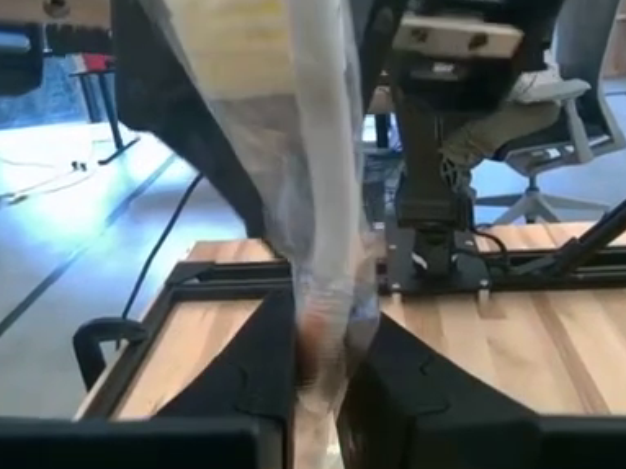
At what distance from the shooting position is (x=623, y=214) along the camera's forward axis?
0.639 m

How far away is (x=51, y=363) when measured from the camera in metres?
2.071

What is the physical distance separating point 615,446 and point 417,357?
3.9cm

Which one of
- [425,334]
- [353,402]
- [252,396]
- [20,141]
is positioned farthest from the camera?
[20,141]

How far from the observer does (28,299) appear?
2.562 m

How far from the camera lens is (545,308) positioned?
0.665 m

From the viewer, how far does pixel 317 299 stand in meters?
0.084

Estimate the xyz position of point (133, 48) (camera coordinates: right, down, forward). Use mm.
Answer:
(-45, -46, 127)

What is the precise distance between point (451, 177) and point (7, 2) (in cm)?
58.8

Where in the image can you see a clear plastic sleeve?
[303,133]

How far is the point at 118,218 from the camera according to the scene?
3411mm

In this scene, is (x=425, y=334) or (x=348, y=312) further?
(x=425, y=334)

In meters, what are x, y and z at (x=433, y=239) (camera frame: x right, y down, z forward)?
(0.153, 0.006, 0.695)

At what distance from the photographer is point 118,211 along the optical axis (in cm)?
353.6

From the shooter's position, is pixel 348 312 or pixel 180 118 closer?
pixel 348 312

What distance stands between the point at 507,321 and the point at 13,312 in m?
2.491

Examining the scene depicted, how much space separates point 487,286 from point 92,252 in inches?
108.16

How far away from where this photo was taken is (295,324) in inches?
3.45
